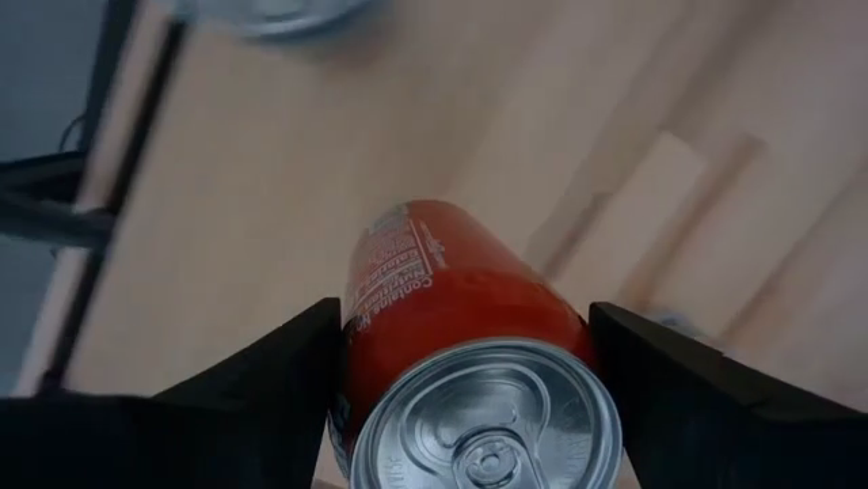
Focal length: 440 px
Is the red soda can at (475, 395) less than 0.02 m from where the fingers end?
no
